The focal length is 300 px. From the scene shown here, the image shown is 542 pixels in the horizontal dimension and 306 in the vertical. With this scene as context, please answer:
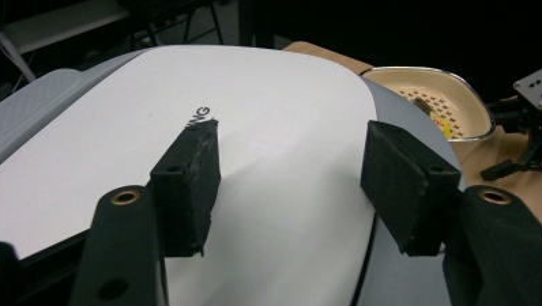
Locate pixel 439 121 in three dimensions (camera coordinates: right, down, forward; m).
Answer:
(0.202, -0.038, 0.351)

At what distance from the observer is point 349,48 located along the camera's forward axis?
4.420ft

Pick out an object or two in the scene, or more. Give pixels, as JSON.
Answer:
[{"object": "white lid", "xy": [270, 97]}]

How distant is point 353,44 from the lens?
4.328ft

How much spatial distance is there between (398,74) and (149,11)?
5.282ft

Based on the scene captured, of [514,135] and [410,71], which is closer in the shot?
[410,71]

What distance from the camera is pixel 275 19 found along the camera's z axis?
1.611 m

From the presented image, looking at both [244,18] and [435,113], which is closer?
[435,113]

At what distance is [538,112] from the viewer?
0.386 metres

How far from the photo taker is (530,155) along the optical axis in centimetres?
38.2

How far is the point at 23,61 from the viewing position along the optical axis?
155.8cm

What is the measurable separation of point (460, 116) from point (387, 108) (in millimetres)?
265

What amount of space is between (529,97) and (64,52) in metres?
2.349

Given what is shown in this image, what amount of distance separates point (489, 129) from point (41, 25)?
2107 mm

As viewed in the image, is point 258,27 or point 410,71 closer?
point 410,71

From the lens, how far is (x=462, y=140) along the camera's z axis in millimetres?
296

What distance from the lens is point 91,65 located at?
6.455ft

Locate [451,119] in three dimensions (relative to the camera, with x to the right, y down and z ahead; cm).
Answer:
(21.8, -4.1, 35.5)
